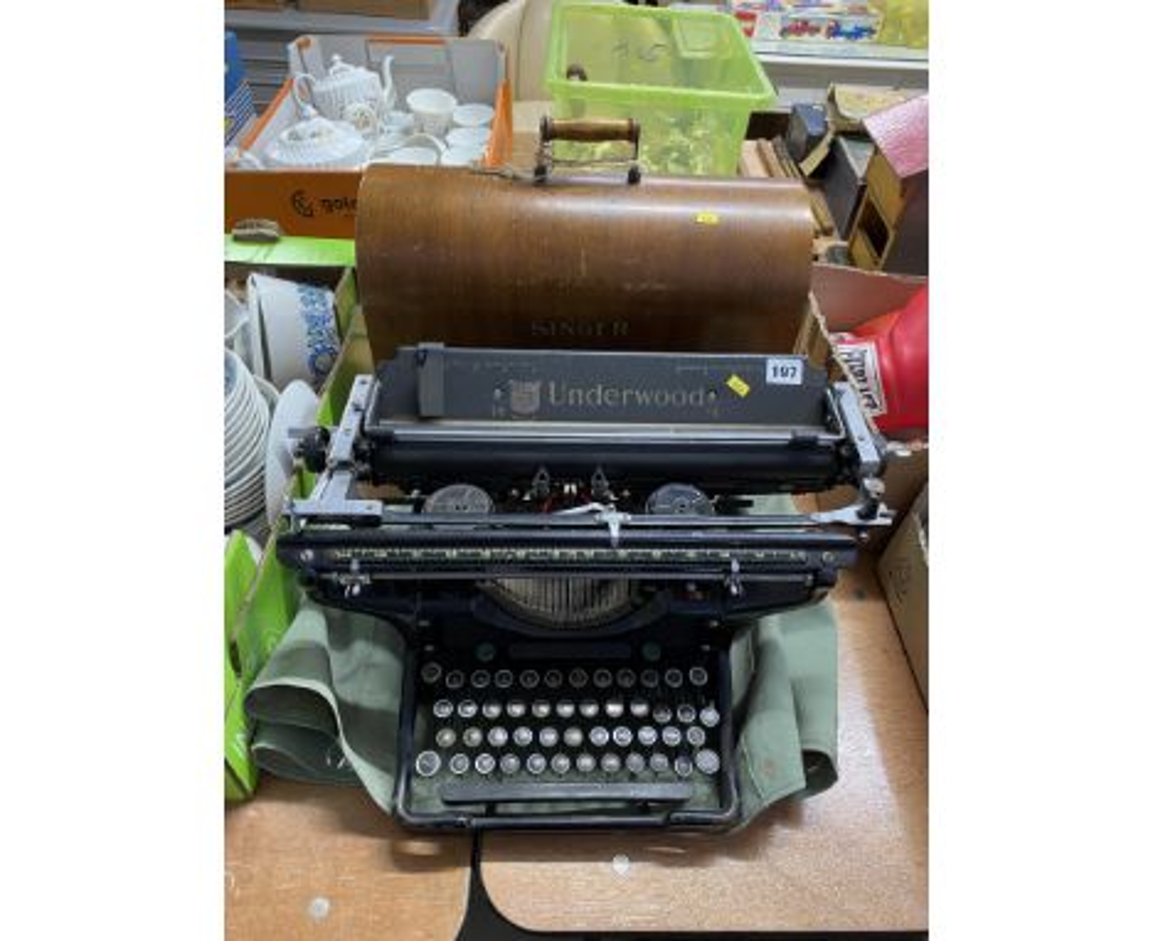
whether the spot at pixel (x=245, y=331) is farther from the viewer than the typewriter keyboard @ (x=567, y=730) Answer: Yes.
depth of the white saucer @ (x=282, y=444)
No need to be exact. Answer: Roughly 84 cm.
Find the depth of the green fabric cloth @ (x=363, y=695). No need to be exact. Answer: I'd say 78 cm.
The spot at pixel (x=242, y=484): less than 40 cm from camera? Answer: No.
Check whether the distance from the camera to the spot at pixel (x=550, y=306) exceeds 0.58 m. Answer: Yes.
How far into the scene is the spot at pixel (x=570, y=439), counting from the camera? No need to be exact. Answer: It's roughly 74 cm from the lens.
